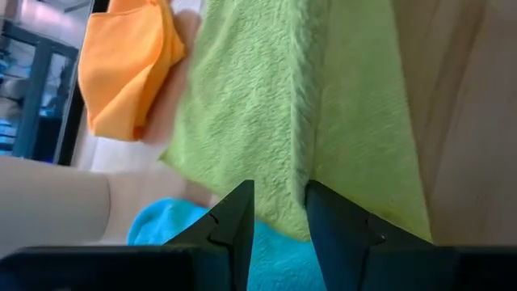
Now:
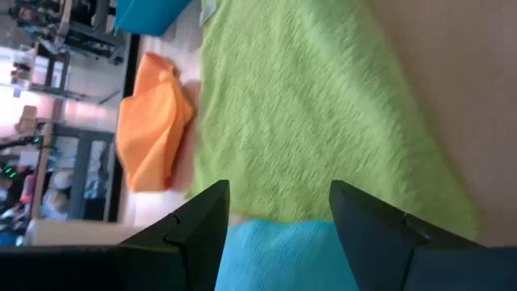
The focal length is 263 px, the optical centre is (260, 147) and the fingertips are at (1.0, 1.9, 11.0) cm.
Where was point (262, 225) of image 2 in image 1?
[265, 235]
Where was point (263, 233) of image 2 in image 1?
[266, 246]
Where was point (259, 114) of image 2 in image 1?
[278, 82]
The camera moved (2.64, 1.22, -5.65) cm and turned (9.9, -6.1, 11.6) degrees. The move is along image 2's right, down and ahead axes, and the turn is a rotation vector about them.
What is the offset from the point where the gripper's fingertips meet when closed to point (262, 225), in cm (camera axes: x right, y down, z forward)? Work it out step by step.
Match in image 1: (265, 235)
Lens distortion: small
Without the rotation = (265, 235) rotated by (-9.9, 6.1, -11.6) degrees = (319, 284)
Shift in y = 284 - 225 = 59 px
Pixels from centre = 284 - 147 = 137 px
Depth = (focal length * move down - pixels from centre * move ahead) / shift = (263 * 1.22 - 137 * (-5.65)) / 59 = (320.86 - (-774.05)) / 59 = 1094.91 / 59 = 18.6 cm
Right of the camera = (x - centre x) * depth / focal length = (262 - 260) * 18.6 / 263 = 0.1 cm
Down from the camera = (y - centre y) * depth / focal length = (225 - 147) * 18.6 / 263 = 5.5 cm
Offset = (right, down, depth) - fingertips = (0.1, 5.5, 18.6) - (1.0, 1.9, 11.0) = (-0.9, 3.6, 7.6) cm
Is that point where the fingertips would close? no
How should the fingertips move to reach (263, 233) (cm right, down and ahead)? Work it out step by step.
Match in image 1: (266, 246)
Lens distortion: small
Without the rotation = (266, 246) rotated by (-9.9, 6.1, -11.6) degrees = (323, 297)
Shift in y = 297 - 233 = 64 px
Pixels from centre = 297 - 147 = 150 px
Depth = (focal length * move down - pixels from centre * move ahead) / shift = (263 * 1.22 - 150 * (-5.65)) / 64 = (320.86 - (-847.5)) / 64 = 1168.36 / 64 = 18.3 cm
Right of the camera = (x - centre x) * depth / focal length = (263 - 260) * 18.3 / 263 = 0.2 cm
Down from the camera = (y - centre y) * depth / focal length = (233 - 147) * 18.3 / 263 = 6.0 cm
Offset = (right, down, depth) - fingertips = (0.2, 6.0, 18.3) - (1.0, 1.9, 11.0) = (-0.8, 4.1, 7.3) cm
Is that point where the fingertips would close? no
